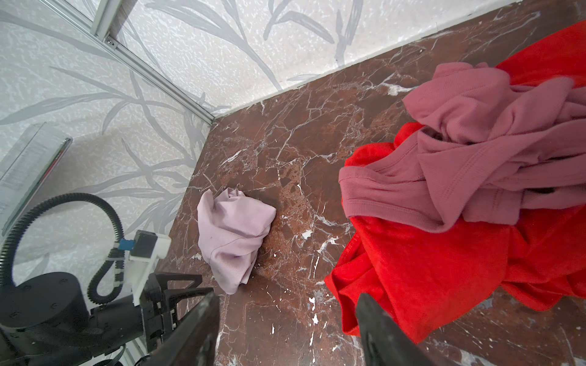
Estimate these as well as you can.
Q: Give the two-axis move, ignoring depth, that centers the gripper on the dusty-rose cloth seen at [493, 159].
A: 0.187 m right / 0.024 m up
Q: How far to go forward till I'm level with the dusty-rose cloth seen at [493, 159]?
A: about 0.109 m
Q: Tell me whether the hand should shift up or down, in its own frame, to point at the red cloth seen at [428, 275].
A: down
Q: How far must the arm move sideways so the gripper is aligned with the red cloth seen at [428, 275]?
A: 0.142 m right
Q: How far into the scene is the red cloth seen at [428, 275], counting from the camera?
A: about 0.201 m
